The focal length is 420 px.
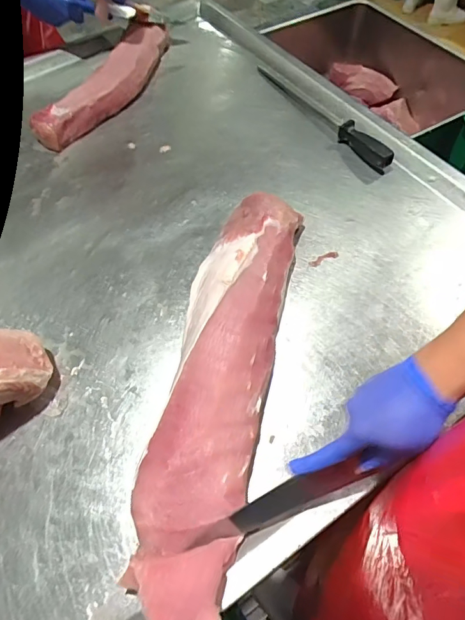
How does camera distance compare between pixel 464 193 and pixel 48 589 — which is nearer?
pixel 48 589

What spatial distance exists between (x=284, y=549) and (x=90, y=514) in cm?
23.2

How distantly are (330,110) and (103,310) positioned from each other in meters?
0.609

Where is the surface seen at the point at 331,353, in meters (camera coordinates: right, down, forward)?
(0.140, 0.062, 0.598)

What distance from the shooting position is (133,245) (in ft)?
2.385

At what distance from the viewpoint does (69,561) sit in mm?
482

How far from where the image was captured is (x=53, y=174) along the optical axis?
829 mm

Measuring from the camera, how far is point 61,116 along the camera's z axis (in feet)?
2.764

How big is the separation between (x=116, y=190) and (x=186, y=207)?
5.71 inches

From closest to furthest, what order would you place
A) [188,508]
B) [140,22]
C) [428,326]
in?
[188,508] → [428,326] → [140,22]

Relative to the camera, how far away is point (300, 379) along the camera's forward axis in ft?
1.878

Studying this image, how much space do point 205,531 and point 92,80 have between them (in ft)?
2.835

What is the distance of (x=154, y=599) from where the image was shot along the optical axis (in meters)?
0.401

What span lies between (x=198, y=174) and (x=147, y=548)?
0.629m

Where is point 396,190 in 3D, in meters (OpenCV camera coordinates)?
(0.293, -0.212, 0.754)

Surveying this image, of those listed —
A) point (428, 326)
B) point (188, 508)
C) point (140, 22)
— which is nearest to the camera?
point (188, 508)

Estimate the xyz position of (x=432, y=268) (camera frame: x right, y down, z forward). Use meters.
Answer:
(0.318, -0.066, 0.670)

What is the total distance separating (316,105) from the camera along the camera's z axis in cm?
87.5

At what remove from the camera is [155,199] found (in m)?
0.782

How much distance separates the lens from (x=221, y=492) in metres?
0.474

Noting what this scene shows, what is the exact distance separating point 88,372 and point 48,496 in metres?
0.166

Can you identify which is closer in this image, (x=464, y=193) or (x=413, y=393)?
(x=413, y=393)

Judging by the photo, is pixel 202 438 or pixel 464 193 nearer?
pixel 202 438
